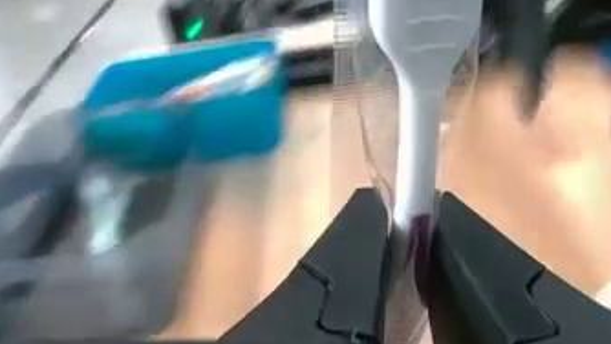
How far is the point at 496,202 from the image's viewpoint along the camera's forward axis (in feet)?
1.489

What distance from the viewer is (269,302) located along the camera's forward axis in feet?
0.226

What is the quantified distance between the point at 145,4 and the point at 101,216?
12.835ft

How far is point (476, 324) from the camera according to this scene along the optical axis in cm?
7.4

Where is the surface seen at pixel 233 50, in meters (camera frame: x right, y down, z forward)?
(-0.077, -0.132, 0.642)

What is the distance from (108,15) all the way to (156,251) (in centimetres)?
402.9

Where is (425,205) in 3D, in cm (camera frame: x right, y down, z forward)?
(1.9, 0.5, 9.1)

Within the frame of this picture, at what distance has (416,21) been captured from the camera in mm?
84

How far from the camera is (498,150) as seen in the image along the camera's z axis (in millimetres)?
508

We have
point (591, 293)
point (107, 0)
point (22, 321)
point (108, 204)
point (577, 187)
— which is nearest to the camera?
point (591, 293)

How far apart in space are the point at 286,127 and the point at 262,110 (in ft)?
0.205

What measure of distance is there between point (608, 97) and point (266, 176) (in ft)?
1.098

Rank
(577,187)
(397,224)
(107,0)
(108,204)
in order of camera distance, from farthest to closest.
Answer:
(107,0) > (108,204) > (577,187) > (397,224)

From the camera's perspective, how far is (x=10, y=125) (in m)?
2.902

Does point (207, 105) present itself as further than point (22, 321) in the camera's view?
Yes

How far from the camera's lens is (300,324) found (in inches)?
2.48

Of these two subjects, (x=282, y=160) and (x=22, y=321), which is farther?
(x=282, y=160)

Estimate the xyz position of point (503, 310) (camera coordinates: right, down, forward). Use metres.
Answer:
(0.022, 0.015, 0.066)

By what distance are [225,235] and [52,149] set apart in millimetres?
185

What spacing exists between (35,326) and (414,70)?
391mm

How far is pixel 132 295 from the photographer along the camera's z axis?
1.306 feet

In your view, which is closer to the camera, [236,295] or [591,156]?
[236,295]

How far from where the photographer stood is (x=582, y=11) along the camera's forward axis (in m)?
0.236
